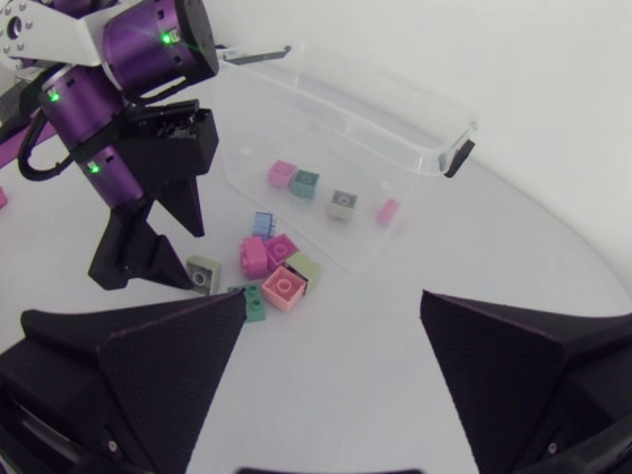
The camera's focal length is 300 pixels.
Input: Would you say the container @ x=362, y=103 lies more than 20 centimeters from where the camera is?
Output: yep
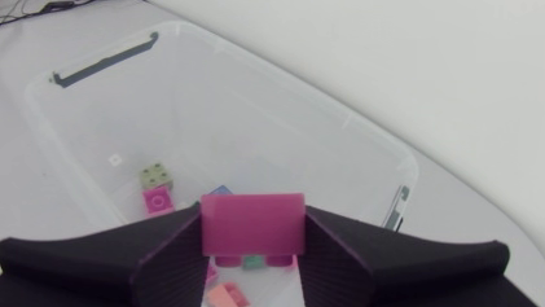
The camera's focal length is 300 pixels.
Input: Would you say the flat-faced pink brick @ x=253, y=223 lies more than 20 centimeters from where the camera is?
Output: nope
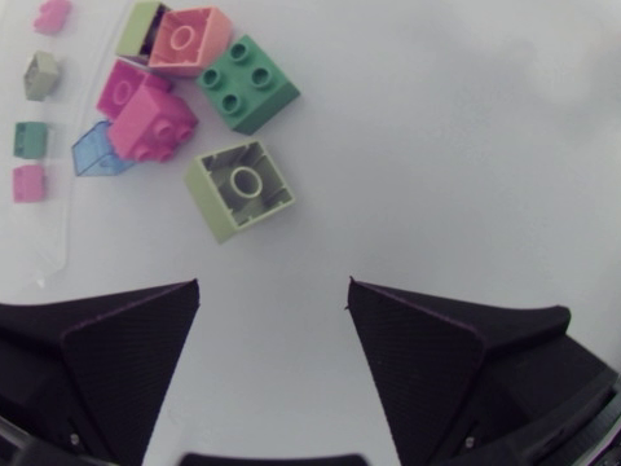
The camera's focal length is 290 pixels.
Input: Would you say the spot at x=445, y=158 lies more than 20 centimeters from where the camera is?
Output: nope
